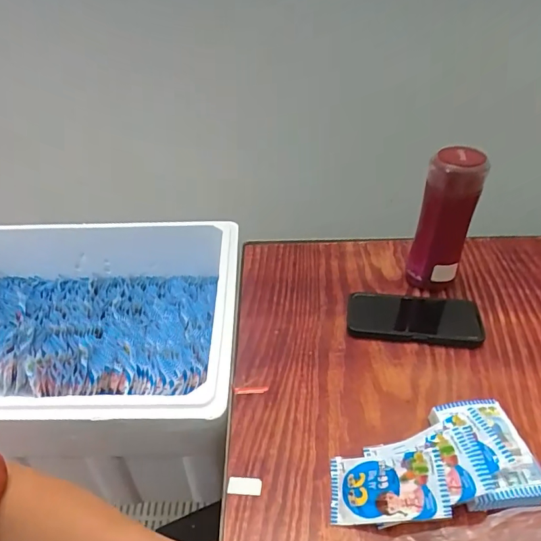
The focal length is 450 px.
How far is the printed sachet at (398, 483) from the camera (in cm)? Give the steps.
Edge pixels: (330, 496), (446, 486)
True size: about 10.8 cm
Size in pixels = sqrt((446 - 330)^2 + (496 - 486)^2) = 116 px
Distance from the camera = focal length * true size / size in pixels = 450 * 10.8 / 116 = 41.9 cm
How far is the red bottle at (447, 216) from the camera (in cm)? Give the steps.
Edge pixels: (463, 146), (428, 287)
True size: about 19.3 cm
Size in pixels = sqrt((463 - 428)^2 + (287 - 146)^2) = 145 px
Distance from the camera = focal length * true size / size in pixels = 450 * 19.3 / 145 = 59.9 cm
